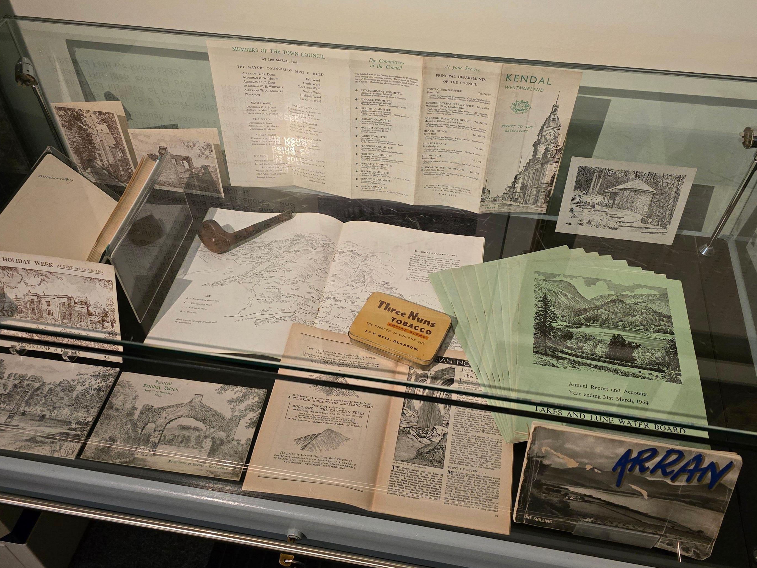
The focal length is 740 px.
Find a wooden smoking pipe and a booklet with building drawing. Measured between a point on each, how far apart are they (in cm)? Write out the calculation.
Wooden smoking pipe: at (234, 238), depth ≈ 88.6 cm
Booklet with building drawing: at (391, 123), depth ≈ 88.6 cm
Difference across the image ≈ 23.4 cm
Depth difference = 88.6 − 88.6 = 0.0 cm
Straight-line distance = √(difference across the image² + depth difference²) = √(23.4² + 0.0²) = 23.4 cm
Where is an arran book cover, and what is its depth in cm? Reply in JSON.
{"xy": [624, 488], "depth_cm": 71.2}
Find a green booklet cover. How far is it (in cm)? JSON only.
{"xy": [604, 344], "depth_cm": 76.2}
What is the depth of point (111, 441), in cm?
81.8
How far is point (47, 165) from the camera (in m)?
0.929
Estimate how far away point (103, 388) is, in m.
0.829
